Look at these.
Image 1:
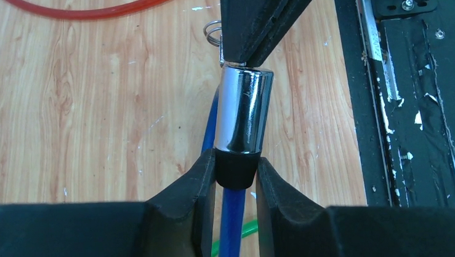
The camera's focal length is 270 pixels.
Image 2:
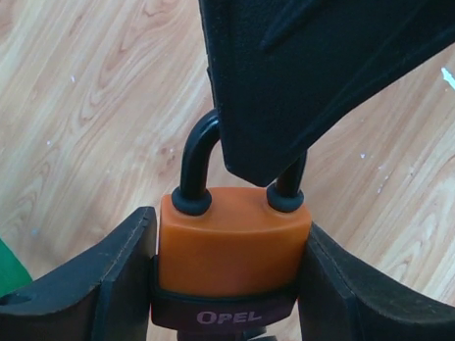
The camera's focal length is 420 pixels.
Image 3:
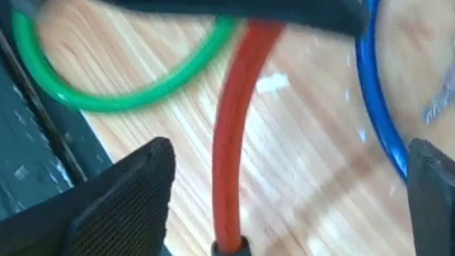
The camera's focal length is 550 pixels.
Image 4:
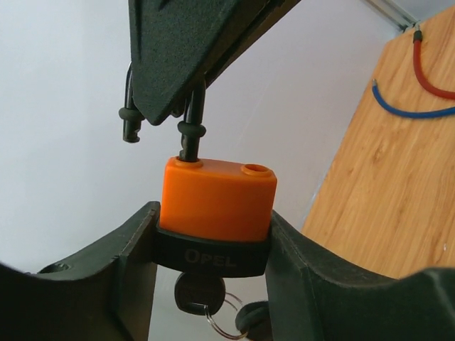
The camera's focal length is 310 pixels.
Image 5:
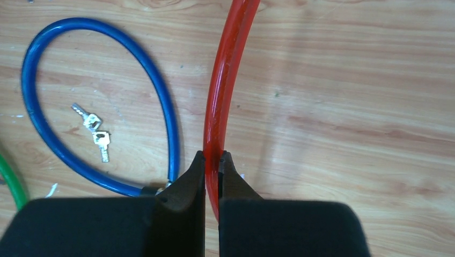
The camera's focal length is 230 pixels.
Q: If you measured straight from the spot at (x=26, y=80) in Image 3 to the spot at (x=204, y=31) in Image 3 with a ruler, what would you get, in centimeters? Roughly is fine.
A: 14 centimetres
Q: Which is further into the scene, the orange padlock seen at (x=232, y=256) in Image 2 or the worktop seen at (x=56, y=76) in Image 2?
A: The worktop
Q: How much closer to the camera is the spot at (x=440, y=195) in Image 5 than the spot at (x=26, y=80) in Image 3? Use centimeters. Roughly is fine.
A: 18 centimetres
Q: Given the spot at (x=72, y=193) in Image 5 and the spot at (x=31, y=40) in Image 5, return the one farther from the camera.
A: The spot at (x=72, y=193) in Image 5
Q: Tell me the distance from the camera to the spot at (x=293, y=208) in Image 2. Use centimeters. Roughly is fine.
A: 12 centimetres
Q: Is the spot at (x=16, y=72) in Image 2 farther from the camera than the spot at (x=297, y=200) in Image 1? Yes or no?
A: Yes
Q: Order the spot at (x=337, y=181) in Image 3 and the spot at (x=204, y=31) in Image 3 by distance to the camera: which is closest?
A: The spot at (x=337, y=181) in Image 3
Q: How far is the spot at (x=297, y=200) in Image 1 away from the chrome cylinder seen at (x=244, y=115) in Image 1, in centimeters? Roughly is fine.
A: 5 centimetres
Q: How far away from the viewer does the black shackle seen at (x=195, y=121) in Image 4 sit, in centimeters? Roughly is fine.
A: 11 centimetres
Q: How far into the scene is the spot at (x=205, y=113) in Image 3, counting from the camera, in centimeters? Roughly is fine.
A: 36 centimetres
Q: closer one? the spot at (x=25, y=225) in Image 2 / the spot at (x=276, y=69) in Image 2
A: The spot at (x=276, y=69) in Image 2
